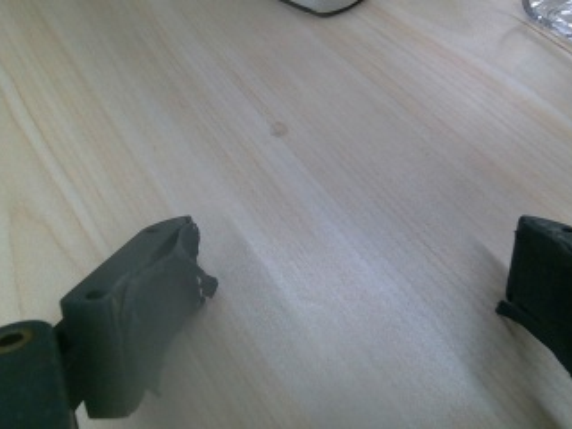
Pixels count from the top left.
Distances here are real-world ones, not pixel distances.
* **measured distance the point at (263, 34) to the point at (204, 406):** 131 millimetres.
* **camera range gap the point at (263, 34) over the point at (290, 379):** 62 millimetres.
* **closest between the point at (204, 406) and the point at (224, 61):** The point at (204, 406).
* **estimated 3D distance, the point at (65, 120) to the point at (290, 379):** 114 millimetres.
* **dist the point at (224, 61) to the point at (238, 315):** 96 millimetres.
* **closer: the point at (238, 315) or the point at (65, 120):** The point at (238, 315).
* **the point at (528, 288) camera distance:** 79 millimetres.
